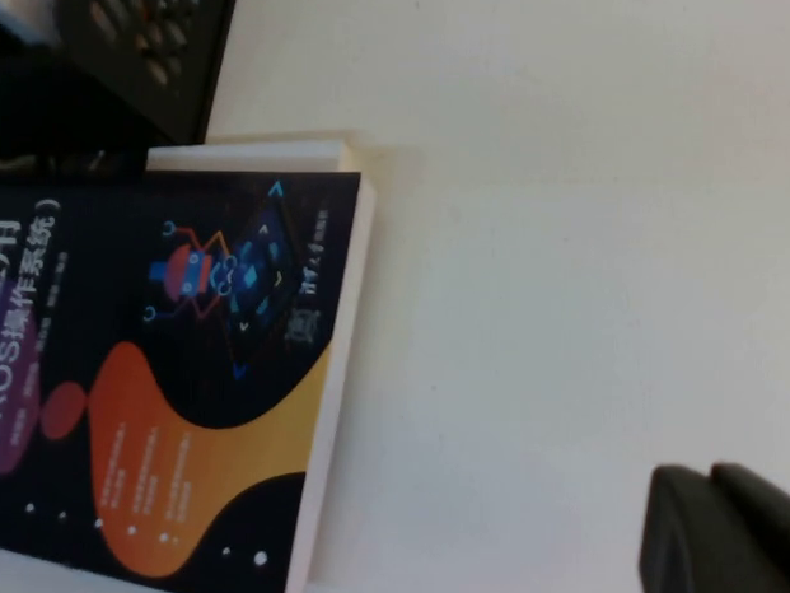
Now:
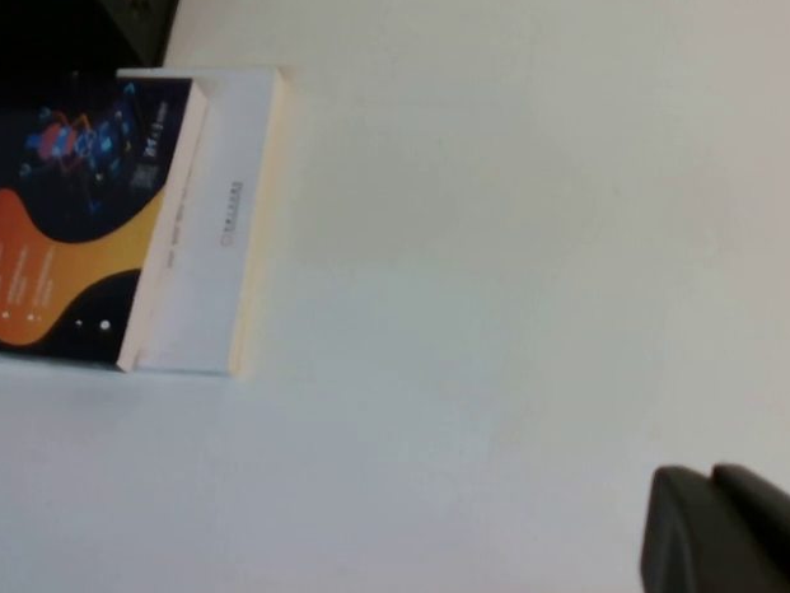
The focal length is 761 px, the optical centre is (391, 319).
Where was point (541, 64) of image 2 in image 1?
[719, 108]
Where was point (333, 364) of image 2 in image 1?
[418, 584]
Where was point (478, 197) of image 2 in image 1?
[623, 331]
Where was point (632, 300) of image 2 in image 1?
out of view
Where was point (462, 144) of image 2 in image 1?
[597, 244]
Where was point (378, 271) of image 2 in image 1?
[477, 444]
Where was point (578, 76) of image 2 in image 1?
[780, 128]
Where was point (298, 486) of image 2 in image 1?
out of view
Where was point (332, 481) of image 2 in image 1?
out of view
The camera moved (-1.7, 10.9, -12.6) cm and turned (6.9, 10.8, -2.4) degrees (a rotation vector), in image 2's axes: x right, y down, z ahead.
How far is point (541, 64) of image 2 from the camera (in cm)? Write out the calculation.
Match in image 1: (719, 108)
Lens distortion: small
With the camera's turn undone = (719, 108) rotated by (-6.9, -10.8, 2.4) degrees = (560, 223)
Parallax in y = 223 - 64 = 159 px
Pixels from centre = 223 - 319 = -96 px
Depth = (focal length * move down - pixels from centre * move ahead) / parallax = (761 * 10.9 - (-96) * (-12.6)) / 159 = (8294.9 - 1209.6) / 159 = 7085.3 / 159 = 44.6 cm
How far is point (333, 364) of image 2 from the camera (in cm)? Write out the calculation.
Match in image 1: (418, 584)
Lens distortion: small
With the camera's turn undone = (418, 584) rotated by (-6.9, -10.8, 2.4) degrees = (257, 694)
Parallax in y = 694 - 364 = 330 px
Pixels from centre = 694 - 319 = 375 px
Depth = (focal length * move down - pixels from centre * move ahead) / parallax = (761 * 10.9 - 375 * (-12.6)) / 330 = (8294.9 - (-4725)) / 330 = 13019.9 / 330 = 39.5 cm
